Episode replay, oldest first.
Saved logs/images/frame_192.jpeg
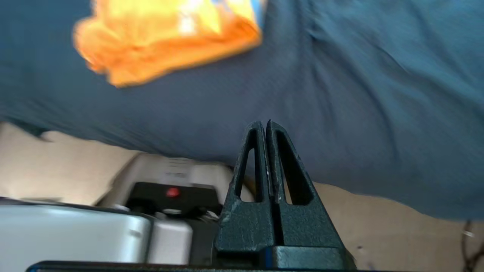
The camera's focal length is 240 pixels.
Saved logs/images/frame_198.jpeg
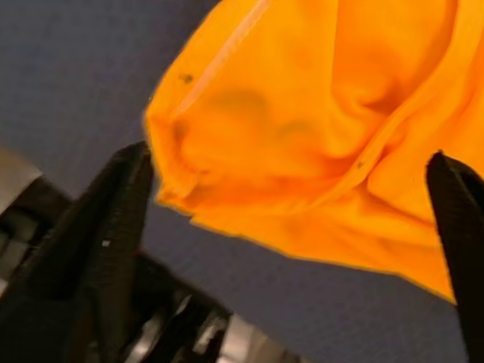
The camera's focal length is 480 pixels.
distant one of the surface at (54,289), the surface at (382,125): The surface at (382,125).
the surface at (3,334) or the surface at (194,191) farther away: The surface at (194,191).
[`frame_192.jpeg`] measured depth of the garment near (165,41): 365 millimeters.
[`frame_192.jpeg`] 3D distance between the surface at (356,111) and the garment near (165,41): 292 millimeters.
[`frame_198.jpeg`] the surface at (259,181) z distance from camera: 192 millimeters.
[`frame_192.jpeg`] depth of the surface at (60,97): 423 millimeters.
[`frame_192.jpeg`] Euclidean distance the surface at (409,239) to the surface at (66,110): 974 millimeters.
